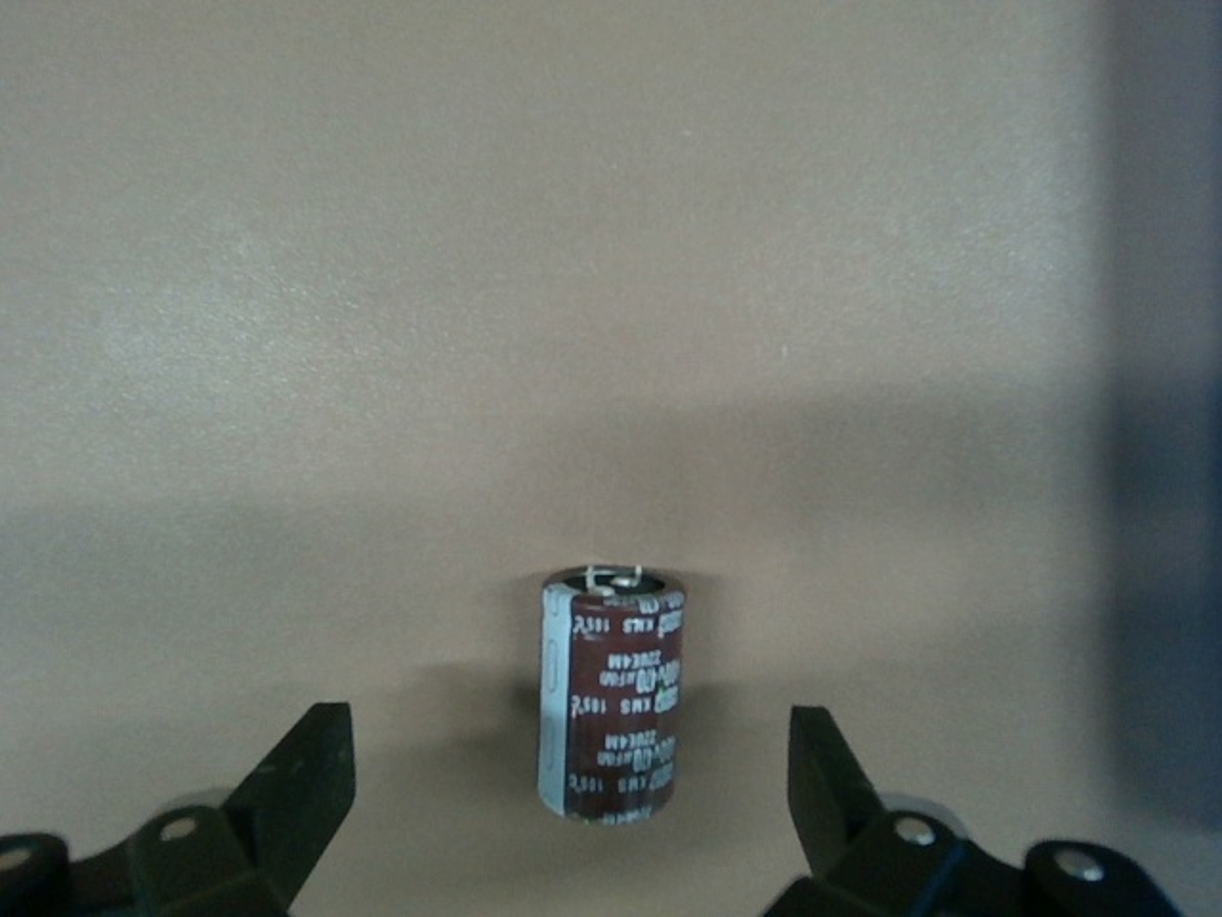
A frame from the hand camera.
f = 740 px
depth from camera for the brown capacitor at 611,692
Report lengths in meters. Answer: 0.142 m.
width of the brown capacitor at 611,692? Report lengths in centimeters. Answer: 2.8 cm.
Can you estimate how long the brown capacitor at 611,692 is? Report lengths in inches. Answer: 2.0 in.
